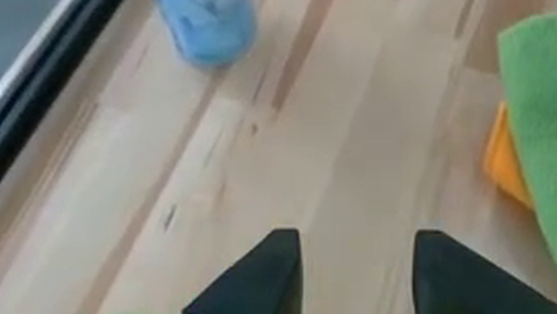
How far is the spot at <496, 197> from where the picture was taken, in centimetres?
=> Around 36.4 centimetres
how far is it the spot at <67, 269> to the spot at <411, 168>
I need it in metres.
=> Around 0.199 metres
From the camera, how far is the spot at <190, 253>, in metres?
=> Around 0.366 metres
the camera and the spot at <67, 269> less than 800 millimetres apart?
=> Yes
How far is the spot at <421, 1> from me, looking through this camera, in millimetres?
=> Around 446 millimetres
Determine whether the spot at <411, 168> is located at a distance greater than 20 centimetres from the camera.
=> Yes
